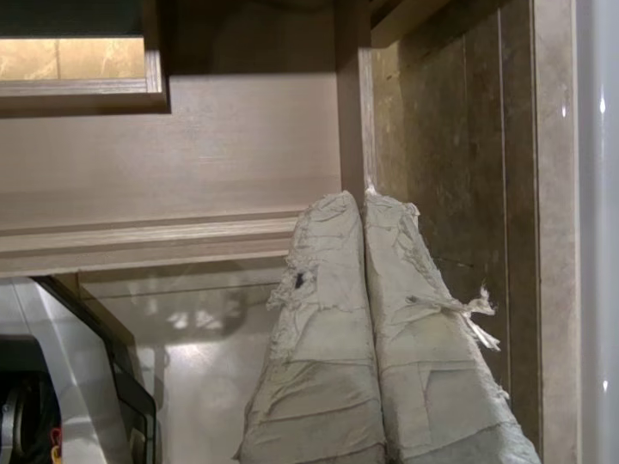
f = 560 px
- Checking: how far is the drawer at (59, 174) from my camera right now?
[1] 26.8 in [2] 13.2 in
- 1
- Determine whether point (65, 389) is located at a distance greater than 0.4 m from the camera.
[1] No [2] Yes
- 2
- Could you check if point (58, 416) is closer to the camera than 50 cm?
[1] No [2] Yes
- 1
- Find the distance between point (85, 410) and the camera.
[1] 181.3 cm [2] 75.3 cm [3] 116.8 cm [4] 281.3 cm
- 2
